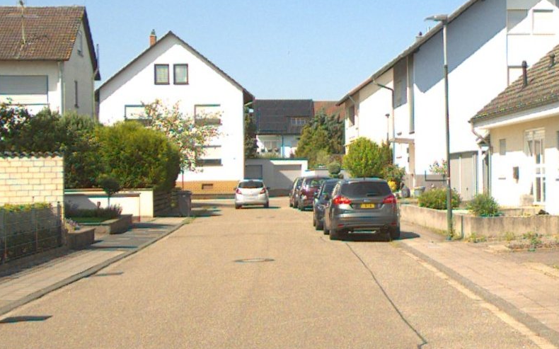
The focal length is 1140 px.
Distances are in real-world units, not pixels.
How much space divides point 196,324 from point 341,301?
8.10 ft

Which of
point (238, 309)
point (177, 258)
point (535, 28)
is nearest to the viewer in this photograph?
point (238, 309)

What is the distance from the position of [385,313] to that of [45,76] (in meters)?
48.2

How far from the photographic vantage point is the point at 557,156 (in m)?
31.4

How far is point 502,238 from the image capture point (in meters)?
25.5

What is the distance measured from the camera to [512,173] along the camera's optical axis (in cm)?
3713

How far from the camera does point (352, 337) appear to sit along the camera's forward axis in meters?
11.0

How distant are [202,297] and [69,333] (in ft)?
11.2

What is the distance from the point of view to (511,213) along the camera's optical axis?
102 ft

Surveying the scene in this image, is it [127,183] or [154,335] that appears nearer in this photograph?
[154,335]

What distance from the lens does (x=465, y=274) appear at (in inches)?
695

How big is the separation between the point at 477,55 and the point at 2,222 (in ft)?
126

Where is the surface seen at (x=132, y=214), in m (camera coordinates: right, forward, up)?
(-4.82, 38.46, -1.26)

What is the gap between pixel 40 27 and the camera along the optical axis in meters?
61.6

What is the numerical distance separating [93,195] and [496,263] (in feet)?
81.8

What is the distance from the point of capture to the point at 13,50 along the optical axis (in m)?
59.0

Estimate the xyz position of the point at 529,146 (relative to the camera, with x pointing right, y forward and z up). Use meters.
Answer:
(7.82, 35.23, 0.83)

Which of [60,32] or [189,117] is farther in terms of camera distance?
[189,117]

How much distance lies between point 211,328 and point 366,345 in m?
2.02

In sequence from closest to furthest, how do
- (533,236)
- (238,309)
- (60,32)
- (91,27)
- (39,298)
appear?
(238,309) < (39,298) < (533,236) < (60,32) < (91,27)

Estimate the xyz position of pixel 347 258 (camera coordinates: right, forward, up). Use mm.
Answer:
(1311, 21905, -1531)

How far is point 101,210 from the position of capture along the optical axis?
1510 inches

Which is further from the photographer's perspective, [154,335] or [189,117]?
[189,117]
